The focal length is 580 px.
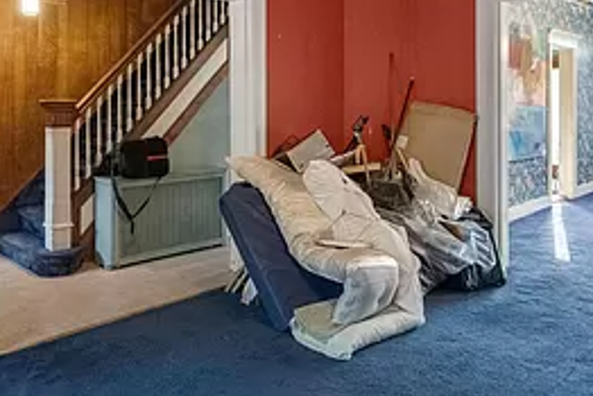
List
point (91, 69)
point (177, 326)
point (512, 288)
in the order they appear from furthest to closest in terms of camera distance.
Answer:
point (91, 69), point (512, 288), point (177, 326)

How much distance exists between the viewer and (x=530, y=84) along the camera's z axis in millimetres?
6693

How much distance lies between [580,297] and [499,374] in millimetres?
1402

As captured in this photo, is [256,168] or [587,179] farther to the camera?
[587,179]

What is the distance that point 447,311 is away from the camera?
3.72 meters

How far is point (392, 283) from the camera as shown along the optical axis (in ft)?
10.5

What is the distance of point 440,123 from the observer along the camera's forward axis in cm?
458

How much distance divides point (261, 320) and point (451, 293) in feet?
4.34

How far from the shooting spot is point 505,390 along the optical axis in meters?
2.80

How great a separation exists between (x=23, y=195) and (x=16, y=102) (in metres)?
0.88

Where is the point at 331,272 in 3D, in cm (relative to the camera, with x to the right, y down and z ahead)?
(16, 35, 304)

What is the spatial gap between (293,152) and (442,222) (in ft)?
3.63

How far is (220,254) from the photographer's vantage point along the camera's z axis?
496cm

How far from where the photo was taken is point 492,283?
4188 mm

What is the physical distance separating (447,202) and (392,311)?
3.62 ft

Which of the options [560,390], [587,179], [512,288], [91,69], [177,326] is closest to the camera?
[560,390]

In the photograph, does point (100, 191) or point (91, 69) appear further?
point (91, 69)

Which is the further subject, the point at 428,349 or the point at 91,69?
the point at 91,69

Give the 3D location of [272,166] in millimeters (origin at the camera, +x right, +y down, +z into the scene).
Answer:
(-164, -221, 3660)

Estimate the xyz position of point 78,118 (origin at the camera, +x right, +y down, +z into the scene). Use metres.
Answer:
(-1.79, -0.66, 4.51)

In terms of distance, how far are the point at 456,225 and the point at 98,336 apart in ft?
7.84

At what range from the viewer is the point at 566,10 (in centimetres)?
733

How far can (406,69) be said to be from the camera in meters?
4.79
